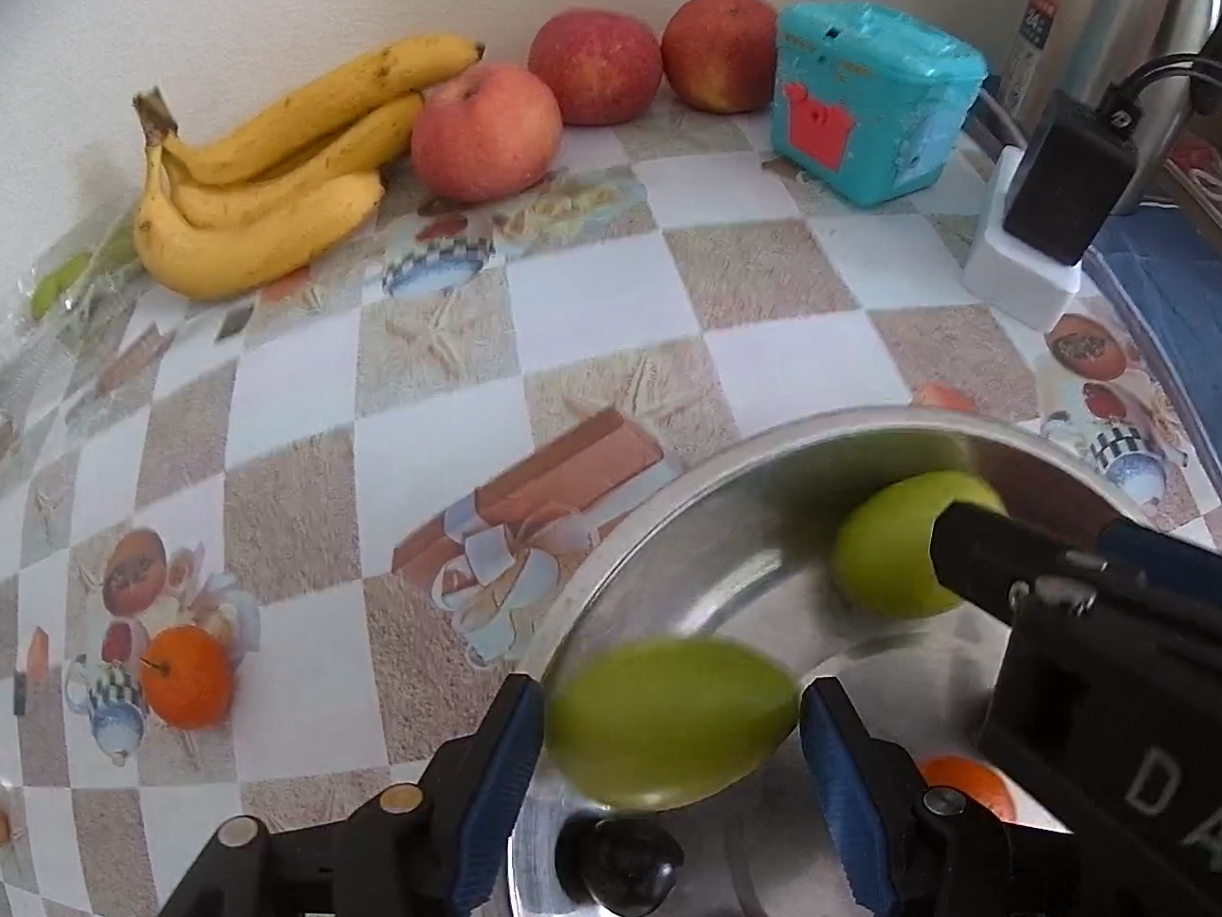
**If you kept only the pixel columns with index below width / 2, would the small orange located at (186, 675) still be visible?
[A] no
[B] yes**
B

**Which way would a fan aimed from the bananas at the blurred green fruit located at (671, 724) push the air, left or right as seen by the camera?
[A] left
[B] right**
B

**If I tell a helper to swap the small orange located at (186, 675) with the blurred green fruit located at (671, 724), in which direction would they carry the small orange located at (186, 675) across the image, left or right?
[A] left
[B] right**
B

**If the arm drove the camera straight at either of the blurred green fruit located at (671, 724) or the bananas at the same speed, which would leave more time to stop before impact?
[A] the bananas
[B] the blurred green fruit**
A

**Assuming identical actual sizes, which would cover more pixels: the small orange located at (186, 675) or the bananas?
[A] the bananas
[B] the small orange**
B

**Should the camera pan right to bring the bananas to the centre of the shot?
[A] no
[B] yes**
A

